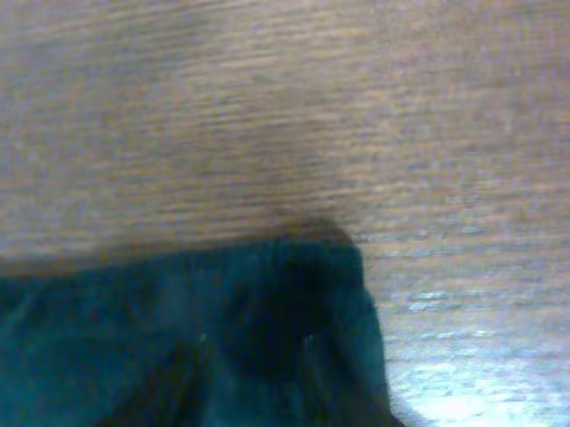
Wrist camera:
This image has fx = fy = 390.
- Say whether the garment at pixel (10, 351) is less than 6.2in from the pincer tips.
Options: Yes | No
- Yes
